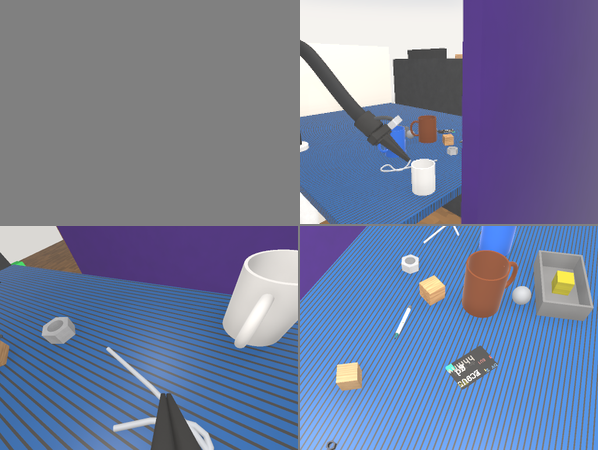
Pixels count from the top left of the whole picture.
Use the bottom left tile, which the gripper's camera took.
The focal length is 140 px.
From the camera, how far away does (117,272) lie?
0.642 meters

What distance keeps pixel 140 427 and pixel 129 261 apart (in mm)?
602

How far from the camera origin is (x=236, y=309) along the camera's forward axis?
149mm

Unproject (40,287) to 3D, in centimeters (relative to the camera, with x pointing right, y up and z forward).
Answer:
(-28.0, 13.2, 35.3)

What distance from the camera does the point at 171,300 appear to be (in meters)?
0.238

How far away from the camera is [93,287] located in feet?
1.017

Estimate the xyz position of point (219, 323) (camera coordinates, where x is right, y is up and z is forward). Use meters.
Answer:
(0.098, 0.021, 0.190)

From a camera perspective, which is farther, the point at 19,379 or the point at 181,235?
the point at 181,235

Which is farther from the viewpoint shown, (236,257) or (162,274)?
(162,274)

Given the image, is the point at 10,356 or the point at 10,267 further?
the point at 10,267

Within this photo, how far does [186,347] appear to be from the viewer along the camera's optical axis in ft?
0.569

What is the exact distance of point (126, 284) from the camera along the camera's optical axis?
296mm

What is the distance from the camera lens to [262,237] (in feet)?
1.109

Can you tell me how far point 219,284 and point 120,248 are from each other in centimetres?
39.9

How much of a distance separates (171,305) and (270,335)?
136mm

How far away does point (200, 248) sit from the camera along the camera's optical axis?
0.415 m

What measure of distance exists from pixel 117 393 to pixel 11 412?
0.124 m
